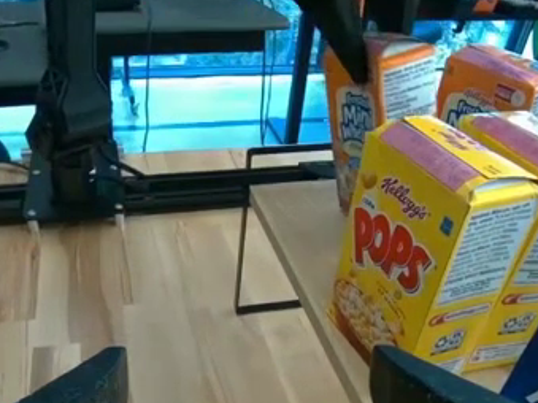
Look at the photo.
How wide should I open the fingers to get around the yellow box @ <445, 199>?
Answer: 8 cm
What's the physical length of the yellow box @ <445, 199>?
Answer: 12 cm
Pick the farther one: the orange box @ <494, 80> or the yellow box @ <445, 199>.
Answer: The orange box
